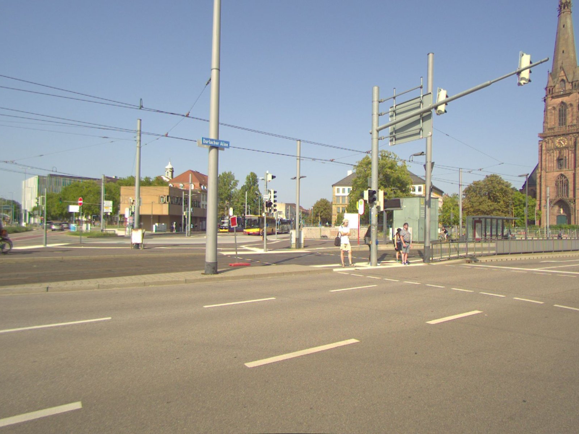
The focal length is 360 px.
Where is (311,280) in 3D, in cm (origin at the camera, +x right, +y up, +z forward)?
(59, -161, 932)

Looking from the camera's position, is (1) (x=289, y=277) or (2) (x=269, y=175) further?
(2) (x=269, y=175)

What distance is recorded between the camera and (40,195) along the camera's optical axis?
2334 cm

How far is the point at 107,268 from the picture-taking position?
1207 centimetres

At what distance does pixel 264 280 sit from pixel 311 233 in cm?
3506

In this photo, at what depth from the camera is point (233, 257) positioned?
54.3 ft

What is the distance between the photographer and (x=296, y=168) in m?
24.9

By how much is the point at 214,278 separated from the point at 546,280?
8.89 metres

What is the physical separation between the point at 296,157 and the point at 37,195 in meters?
17.0

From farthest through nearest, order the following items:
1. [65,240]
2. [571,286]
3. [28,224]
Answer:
[28,224]
[65,240]
[571,286]

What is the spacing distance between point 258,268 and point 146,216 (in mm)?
59605

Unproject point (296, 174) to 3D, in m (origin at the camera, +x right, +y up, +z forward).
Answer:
(0.47, 2.88, 24.94)

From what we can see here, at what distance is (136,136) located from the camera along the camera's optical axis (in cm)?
2217

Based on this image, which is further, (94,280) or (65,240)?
(65,240)

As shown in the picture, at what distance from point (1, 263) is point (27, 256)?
1.86 metres

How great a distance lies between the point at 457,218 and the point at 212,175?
31.7m

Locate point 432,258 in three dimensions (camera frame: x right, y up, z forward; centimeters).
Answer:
(662, -184, 1636)

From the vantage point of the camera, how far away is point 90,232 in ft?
132

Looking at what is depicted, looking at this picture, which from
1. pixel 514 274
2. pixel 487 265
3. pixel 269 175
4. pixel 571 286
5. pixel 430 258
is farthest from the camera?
pixel 269 175

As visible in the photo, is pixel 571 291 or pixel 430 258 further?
pixel 430 258

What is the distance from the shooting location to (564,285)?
837cm

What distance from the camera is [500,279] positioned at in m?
9.42

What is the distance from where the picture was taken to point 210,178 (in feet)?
34.5
